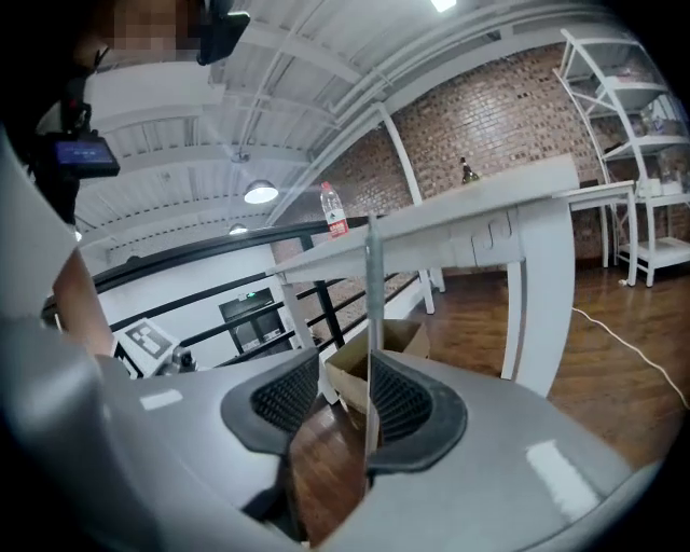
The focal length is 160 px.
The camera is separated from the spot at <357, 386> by 47.9 centimeters.
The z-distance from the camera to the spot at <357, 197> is 233.1 centimeters.
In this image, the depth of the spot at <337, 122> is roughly 173.8 centimeters.
